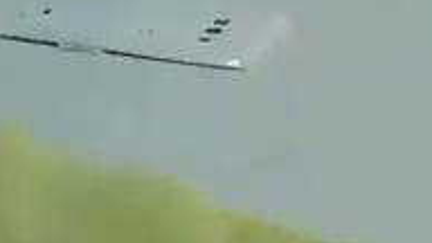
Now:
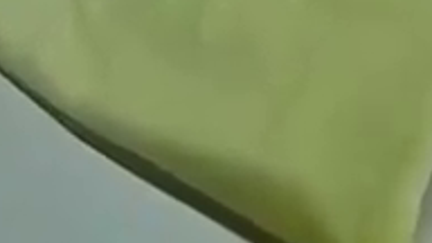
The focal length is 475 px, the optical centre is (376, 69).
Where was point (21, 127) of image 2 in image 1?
out of view
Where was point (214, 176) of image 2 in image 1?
out of view
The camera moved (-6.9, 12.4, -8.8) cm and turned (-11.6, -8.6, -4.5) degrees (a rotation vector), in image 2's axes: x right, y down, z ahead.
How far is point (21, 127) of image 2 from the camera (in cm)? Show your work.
Same point in image 1: out of view, so can't triangulate
Depth ≈ 18.7 cm
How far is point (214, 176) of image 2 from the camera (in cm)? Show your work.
Same point in image 1: out of view, so can't triangulate
Depth ≈ 15.2 cm
